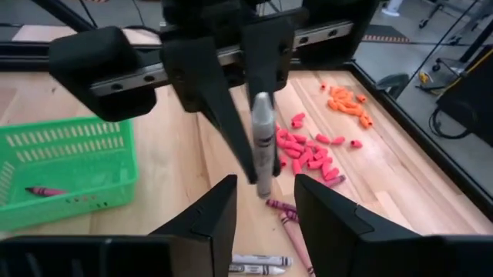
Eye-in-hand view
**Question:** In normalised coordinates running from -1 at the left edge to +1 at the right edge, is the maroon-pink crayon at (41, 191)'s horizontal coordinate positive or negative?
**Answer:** negative

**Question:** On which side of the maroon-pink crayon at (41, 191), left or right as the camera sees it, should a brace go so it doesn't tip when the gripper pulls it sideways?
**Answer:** right

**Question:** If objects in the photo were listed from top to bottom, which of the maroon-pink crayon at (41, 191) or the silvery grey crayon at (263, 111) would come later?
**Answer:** the maroon-pink crayon

